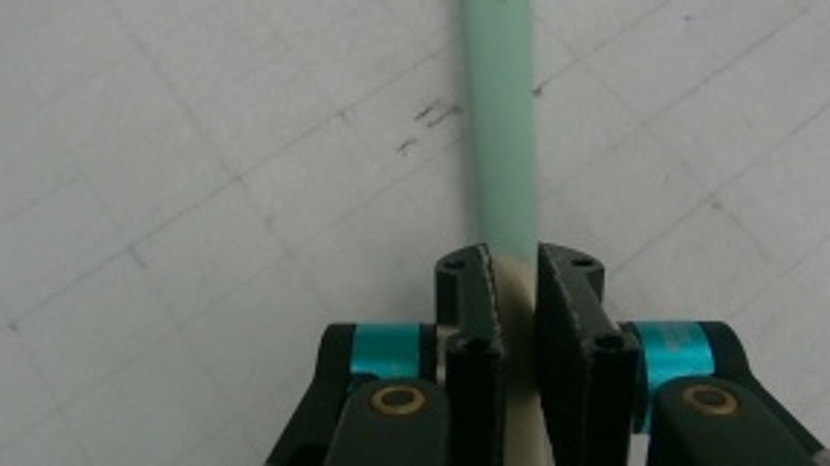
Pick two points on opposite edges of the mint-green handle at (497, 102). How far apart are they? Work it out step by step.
Physical size ≈ 1.4 cm
Opposite edges: (464, 104), (533, 100)
Size in the image = √((533 − 464)² + (104 − 100)²) = 69 px
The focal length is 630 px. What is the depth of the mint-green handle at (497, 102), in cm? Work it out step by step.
Depth = focal length × physical size / size in the image = 630 × 1.4 / 69 = 12.8 cm
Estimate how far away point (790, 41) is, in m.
0.133
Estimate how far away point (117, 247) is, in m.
0.119
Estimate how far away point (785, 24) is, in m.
0.135
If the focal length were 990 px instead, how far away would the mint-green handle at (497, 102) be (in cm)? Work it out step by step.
Depth = focal length × physical size / size in the image = 990 × 1.4 / 69 = 20.1 cm
